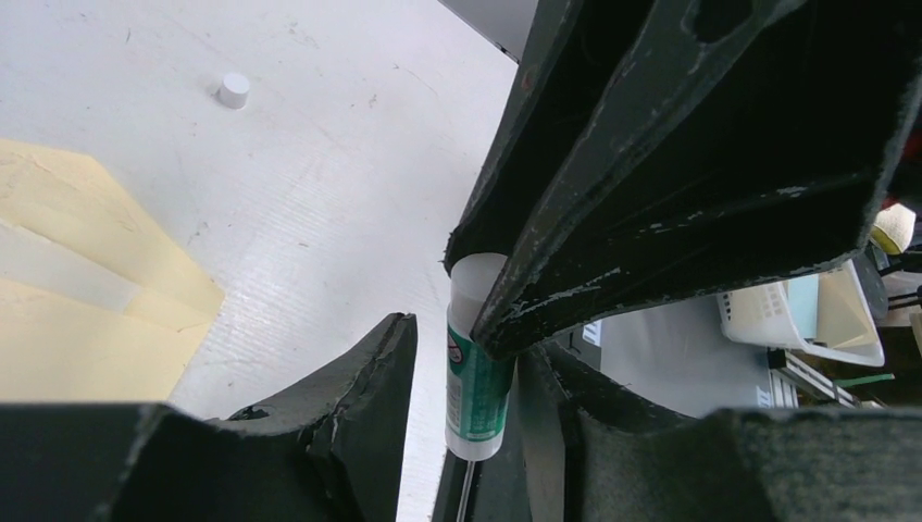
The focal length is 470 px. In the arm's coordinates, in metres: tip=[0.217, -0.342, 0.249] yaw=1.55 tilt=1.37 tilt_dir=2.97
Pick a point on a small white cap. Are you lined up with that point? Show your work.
Small white cap: at (233, 90)
Where the gripper would land if lowered straight down: (462, 324)
Offset right in the image ≈ -0.069 m
Offset up in the image ≈ 0.229 m
Image right, in the arm's axes = (cos(yaw), sin(yaw)) = (cos(1.55), sin(1.55)) = (0.021, 1.000)
Image up, in the arm's axes = (-sin(yaw), cos(yaw)) = (-1.000, 0.021)
Move = offset right × image right + offset up × image up = -0.069 × (0.021, 1.000) + 0.229 × (-1.000, 0.021) = (-0.230, -0.064) m
New position = tip + move = (0.217, -0.342) + (-0.230, -0.064) = (-0.013, -0.406) m
Length of the move = √((-0.230)² + (-0.064)²) = 0.239 m
Lined up (within 0.02 m)? 0.239 ≥ 0.02, so no
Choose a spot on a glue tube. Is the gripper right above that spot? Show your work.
Glue tube: at (477, 375)
Where the gripper would land if lowered straight down: (462, 324)
Offset right in the image ≈ -0.006 m (measured in the arm's xy plane; from this camera angle, the point appears right of the landing spot)
Offset up in the image ≈ -0.019 m
Image right, in the arm's axes = (cos(yaw), sin(yaw)) = (cos(1.55), sin(1.55)) = (0.021, 1.000)
Image up, in the arm's axes = (-sin(yaw), cos(yaw)) = (-1.000, 0.021)
Move = offset right × image right + offset up × image up = -0.006 × (0.021, 1.000) + (-0.019) × (-1.000, 0.021) = (0.019, -0.006) m
New position = tip + move = (0.217, -0.342) + (0.019, -0.006) = (0.236, -0.348) m
Length of the move = √(0.019² + (-0.006)²) = 0.01992 m
Lined up (within 0.02 m)? 0.01992 < 0.02, so yes
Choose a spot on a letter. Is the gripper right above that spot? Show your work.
Letter: at (53, 269)
Where the gripper would land if lowered straight down: (462, 324)
Offset right in the image ≈ -0.130 m
Offset up in the image ≈ 0.067 m
Image right, in the arm's axes = (cos(yaw), sin(yaw)) = (cos(1.55), sin(1.55)) = (0.021, 1.000)
Image up, in the arm's axes = (-sin(yaw), cos(yaw)) = (-1.000, 0.021)
Move = offset right × image right + offset up × image up = -0.130 × (0.021, 1.000) + 0.067 × (-1.000, 0.021) = (-0.070, -0.129) m
New position = tip + move = (0.217, -0.342) + (-0.070, -0.129) = (0.147, -0.471) m
Length of the move = √((-0.070)² + (-0.129)²) = 0.147 m
Lined up (within 0.02 m)? 0.147 ≥ 0.02, so no
